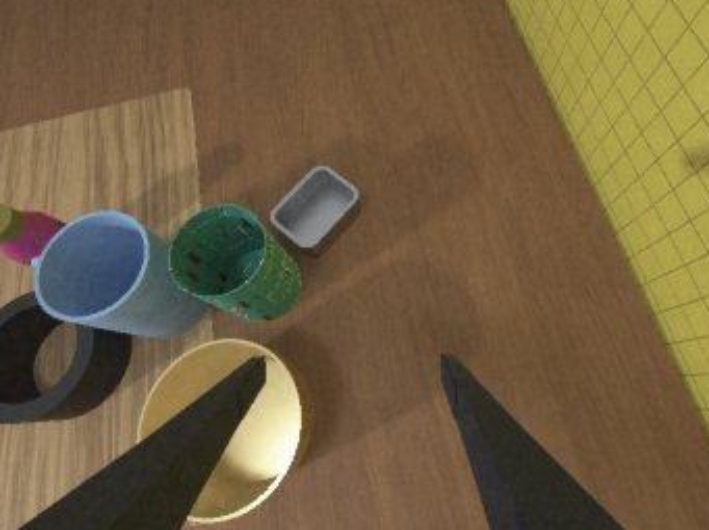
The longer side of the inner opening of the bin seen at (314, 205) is 3 inches.
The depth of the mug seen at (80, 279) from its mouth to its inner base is 4 inches.
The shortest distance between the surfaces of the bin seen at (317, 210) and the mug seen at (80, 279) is 3 inches.
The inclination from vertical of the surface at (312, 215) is 89 degrees.
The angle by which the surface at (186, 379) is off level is 87 degrees.
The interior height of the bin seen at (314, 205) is 1 inch.
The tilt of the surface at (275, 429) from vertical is 90 degrees.
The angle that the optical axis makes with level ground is 71 degrees.
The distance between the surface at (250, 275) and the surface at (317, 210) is 3 inches.
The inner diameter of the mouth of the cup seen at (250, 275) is 3 inches.
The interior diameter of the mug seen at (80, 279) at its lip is 3 inches.
